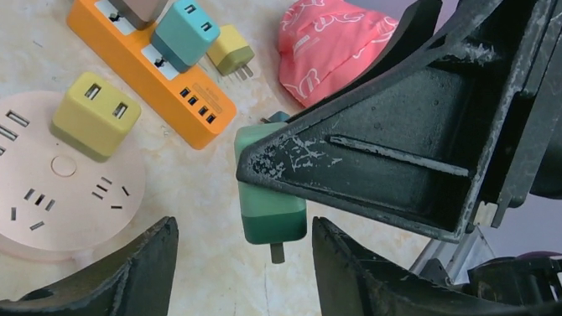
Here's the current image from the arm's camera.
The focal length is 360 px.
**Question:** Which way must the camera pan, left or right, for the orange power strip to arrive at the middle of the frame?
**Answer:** left

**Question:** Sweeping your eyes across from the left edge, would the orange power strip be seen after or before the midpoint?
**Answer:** before

